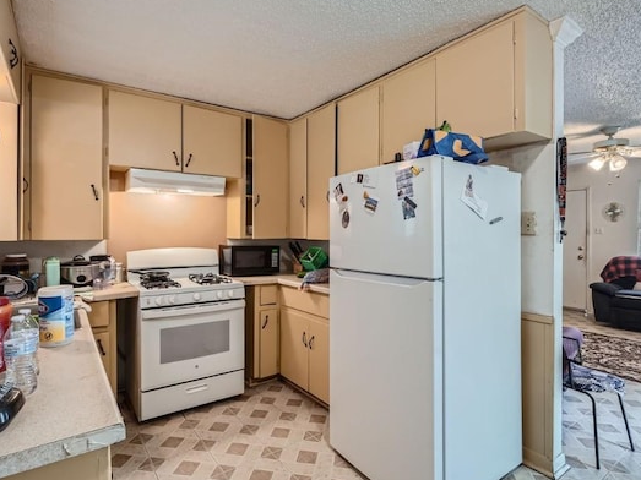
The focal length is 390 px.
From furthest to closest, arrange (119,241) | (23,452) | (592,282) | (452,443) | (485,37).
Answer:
(592,282) > (119,241) > (485,37) > (452,443) > (23,452)

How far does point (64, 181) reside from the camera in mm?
2439

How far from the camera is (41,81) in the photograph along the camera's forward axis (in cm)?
235

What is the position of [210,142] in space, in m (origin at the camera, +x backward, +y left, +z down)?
(-3.00, 0.86, -0.76)

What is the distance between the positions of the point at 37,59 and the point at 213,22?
47.2 inches

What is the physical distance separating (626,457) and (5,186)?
3.81 metres

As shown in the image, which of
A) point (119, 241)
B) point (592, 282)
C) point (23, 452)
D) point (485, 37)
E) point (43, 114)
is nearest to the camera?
point (23, 452)

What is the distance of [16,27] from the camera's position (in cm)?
187

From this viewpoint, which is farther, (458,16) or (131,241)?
(131,241)

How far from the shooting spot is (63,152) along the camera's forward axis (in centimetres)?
243

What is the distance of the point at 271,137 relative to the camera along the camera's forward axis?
10.9 feet

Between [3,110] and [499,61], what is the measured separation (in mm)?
2635

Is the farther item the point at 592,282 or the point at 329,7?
the point at 592,282

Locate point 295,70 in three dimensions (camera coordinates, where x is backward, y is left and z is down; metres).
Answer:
(-2.43, 0.16, -1.06)

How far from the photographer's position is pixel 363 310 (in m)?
1.91

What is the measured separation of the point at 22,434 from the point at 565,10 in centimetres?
250

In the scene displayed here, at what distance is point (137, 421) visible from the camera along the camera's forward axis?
246cm

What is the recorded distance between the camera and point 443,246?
63.0 inches

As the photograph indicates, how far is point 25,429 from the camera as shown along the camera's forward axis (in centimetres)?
78

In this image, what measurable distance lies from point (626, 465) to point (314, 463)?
1.66m

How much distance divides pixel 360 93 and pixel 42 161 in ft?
6.89

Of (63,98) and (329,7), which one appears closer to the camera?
(329,7)

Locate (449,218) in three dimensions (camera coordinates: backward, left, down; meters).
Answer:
(-1.62, -0.53, -0.09)
